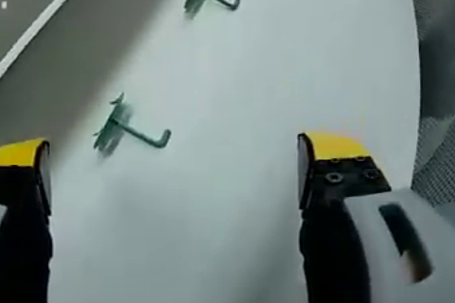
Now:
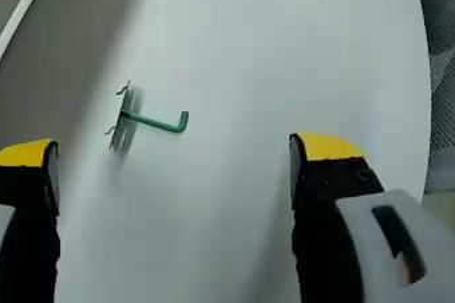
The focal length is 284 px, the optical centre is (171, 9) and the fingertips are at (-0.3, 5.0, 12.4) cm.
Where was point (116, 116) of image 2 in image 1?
[105, 120]
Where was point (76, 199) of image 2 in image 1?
[65, 193]
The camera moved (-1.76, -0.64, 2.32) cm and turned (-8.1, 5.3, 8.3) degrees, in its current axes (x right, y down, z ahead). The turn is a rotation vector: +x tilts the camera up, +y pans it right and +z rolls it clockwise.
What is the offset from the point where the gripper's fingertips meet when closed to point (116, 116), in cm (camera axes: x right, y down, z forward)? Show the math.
Same point in image 1: (105, 120)
Lens distortion: too large to triangulate
Estimated depth ≈ 17.1 cm
Right of the camera ≈ -3.6 cm
Down from the camera ≈ 6.8 cm
Offset = (right, down, depth) − fingertips = (-3.6, 6.8, 17.1) − (-0.3, 5.0, 12.4) = (-3.3, 1.8, 4.7) cm
Would closing now pinch that exact spot? no
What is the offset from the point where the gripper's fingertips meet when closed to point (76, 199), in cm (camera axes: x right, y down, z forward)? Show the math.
Same point in image 1: (65, 193)
Lens distortion: too large to triangulate
Estimated depth ≈ 14.3 cm
Right of the camera ≈ -6.0 cm
Down from the camera ≈ 12.0 cm
Offset = (right, down, depth) − fingertips = (-6.0, 12.0, 14.3) − (-0.3, 5.0, 12.4) = (-5.7, 7.0, 1.9) cm
Would closing now pinch that exact spot? no
